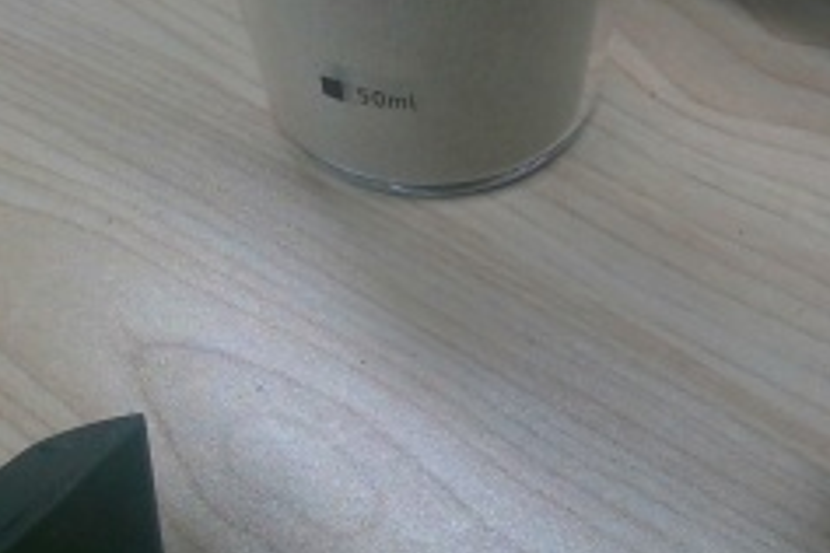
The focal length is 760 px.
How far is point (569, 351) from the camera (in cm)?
10.9
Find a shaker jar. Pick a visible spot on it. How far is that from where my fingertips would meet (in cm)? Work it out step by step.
Where the fingertips would meet: pixel (517, 437), depth ~ 11.2 cm
Shaker jar: pixel (425, 68), depth ~ 10.1 cm
Forward = object depth - fingertip depth = 10.1 - 11.2 = -1.1 cm
Right of the fingertips ~ -1.3 cm
Down from the fingertips ~ -5.0 cm
Total distance = sqrt(forward**2 + right**2 + down**2) = sqrt((-1.1)**2 + (-1.3)**2 + (-5.0)**2) = 5.3 cm
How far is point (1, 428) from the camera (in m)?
0.105
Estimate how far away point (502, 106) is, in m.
0.109
